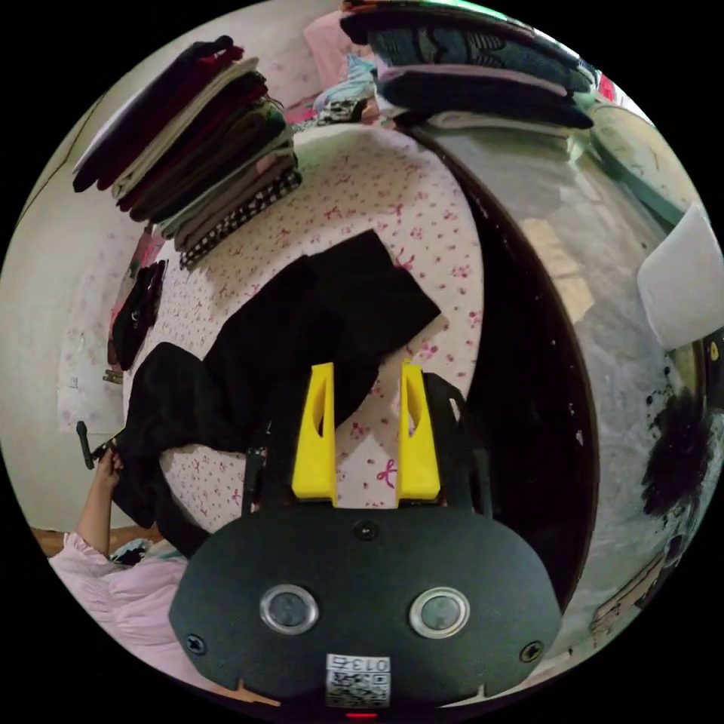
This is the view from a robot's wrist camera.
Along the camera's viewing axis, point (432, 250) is 21 centimetres out.
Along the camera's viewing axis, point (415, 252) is 22 centimetres out.
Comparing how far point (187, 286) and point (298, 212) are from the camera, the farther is point (187, 286).
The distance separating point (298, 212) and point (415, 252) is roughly 24 centimetres.
